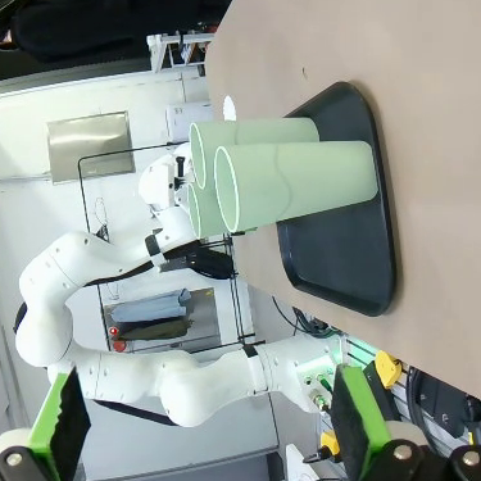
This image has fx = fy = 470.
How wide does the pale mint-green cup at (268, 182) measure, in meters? roughly 0.070 metres
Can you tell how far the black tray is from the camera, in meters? roughly 0.583 metres
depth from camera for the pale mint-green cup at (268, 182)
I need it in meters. roughly 0.421 metres
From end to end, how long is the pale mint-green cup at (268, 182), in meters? roughly 0.169 metres
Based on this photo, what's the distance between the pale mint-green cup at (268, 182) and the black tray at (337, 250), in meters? roughly 0.207 metres
